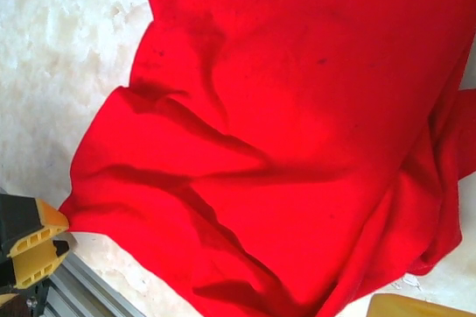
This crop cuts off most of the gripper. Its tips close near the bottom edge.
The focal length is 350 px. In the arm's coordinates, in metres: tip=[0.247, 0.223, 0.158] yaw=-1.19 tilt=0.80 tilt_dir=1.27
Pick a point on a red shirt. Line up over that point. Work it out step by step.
Red shirt: at (283, 143)
Spot straight below the gripper: (323, 254)
Gap right in the image ≈ -0.027 m
Gap up in the image ≈ 0.060 m
Image right, in the arm's axes = (cos(yaw), sin(yaw)) = (cos(-1.19), sin(-1.19)) = (0.372, -0.928)
Image up, in the arm's axes = (-sin(yaw), cos(yaw)) = (0.928, 0.372)
Move = gap right × image right + gap up × image up = -0.027 × (0.372, -0.928) + 0.060 × (0.928, 0.372) = (0.046, 0.047) m
New position = tip + move = (0.247, 0.223) + (0.046, 0.047) = (0.293, 0.270) m
Length of the move = √(0.046² + 0.047²) = 0.066 m
Lined up already (within 0.02 m)? 0.066 ≥ 0.02, so no
